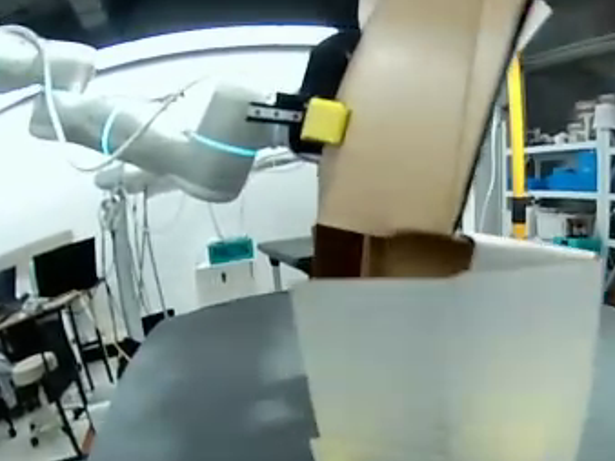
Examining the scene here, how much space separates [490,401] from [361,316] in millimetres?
37

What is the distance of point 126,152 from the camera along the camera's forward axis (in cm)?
48.8

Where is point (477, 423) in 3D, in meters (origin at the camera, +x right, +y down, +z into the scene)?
(0.039, 0.045, 0.074)

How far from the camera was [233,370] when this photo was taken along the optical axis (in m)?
0.386

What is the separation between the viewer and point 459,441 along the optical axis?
0.241 ft

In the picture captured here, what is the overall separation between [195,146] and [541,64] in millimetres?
3873

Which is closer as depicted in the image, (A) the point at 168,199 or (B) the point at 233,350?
(B) the point at 233,350

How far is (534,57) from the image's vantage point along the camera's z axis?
3.134 metres

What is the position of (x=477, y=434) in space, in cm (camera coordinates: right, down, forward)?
(3.9, 4.8, 7.4)

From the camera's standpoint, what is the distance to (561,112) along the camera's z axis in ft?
9.788

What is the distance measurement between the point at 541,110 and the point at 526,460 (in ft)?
13.315

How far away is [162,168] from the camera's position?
1.676 ft

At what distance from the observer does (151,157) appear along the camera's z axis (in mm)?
498

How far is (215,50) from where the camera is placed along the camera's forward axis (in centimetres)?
312.8

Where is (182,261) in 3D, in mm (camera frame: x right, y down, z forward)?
(-1012, 188, 2971)

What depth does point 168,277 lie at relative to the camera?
294.2 cm

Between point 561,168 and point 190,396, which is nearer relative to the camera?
point 190,396

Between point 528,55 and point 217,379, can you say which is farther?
point 528,55

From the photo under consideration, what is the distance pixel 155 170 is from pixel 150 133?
0.179 ft

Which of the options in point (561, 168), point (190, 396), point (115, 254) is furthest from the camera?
point (561, 168)

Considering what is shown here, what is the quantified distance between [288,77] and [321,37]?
0.450 m

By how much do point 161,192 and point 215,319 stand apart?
1.443 metres

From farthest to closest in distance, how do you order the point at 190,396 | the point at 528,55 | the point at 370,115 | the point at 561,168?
the point at 528,55 > the point at 561,168 > the point at 190,396 > the point at 370,115
